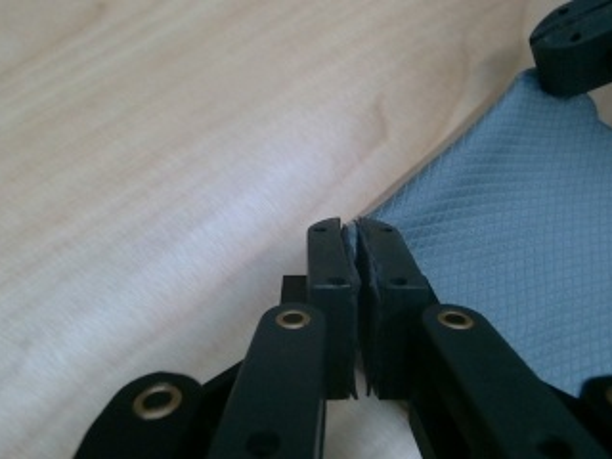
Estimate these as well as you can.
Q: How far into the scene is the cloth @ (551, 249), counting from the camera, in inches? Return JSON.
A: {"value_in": 4.7}
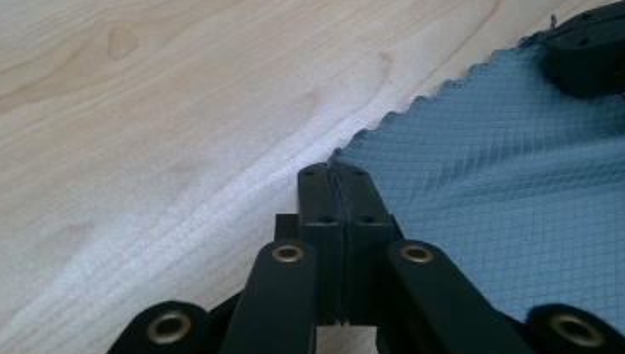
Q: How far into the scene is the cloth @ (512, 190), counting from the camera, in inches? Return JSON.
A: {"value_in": 4.2}
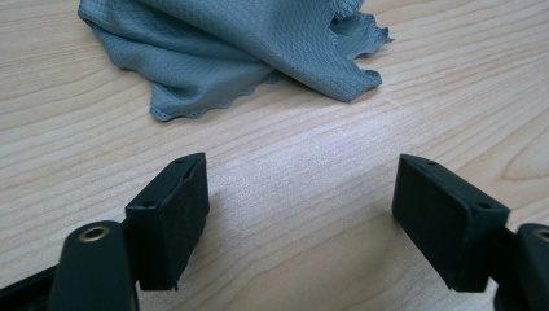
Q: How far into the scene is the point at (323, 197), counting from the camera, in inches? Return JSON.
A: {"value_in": 4.3}
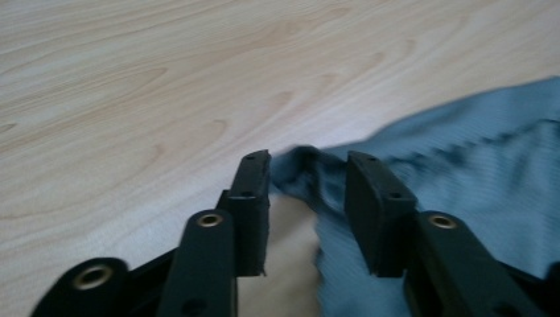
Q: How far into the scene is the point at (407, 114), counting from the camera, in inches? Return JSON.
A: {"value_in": 7.8}
